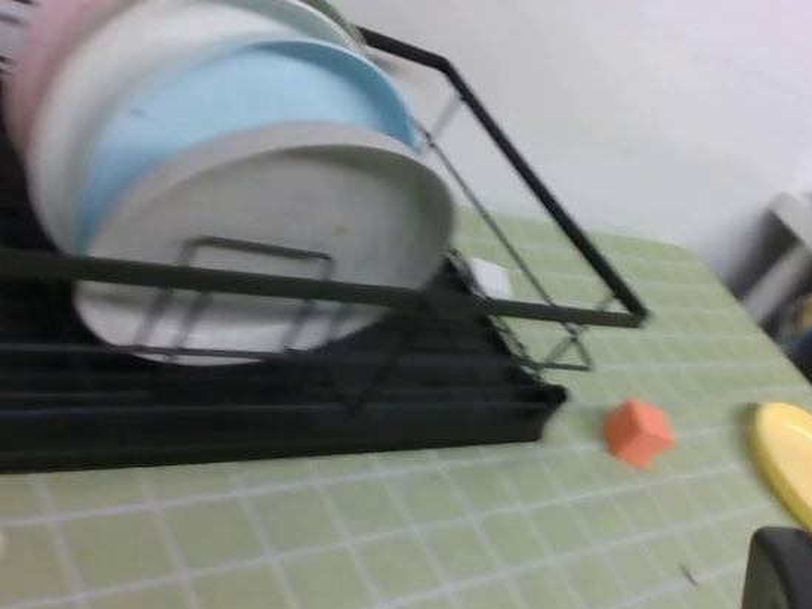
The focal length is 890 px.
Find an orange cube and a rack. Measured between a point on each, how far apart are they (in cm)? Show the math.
Orange cube: at (639, 432), depth ≈ 70.4 cm
Rack: at (438, 376), depth ≈ 64.8 cm
Gap across the image ≈ 16.3 cm
Depth gap = 70.4 − 64.8 = 5.6 cm
Distance = √(gap across the image² + depth gap²) = √(16.3² + 5.6²) = 17.2 cm
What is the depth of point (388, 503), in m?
0.539
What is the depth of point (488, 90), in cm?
80.9
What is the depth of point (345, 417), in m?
0.542
